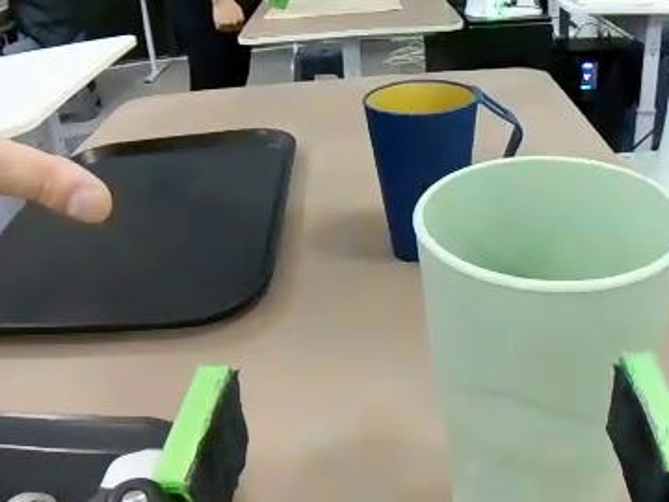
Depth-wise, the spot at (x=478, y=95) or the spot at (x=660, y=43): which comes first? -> Going with the spot at (x=478, y=95).
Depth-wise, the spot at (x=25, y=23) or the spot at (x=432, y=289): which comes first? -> Going with the spot at (x=432, y=289).
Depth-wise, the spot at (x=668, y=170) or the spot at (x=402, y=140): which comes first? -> Going with the spot at (x=402, y=140).
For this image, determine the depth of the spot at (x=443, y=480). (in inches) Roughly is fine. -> Depth: 12 inches.
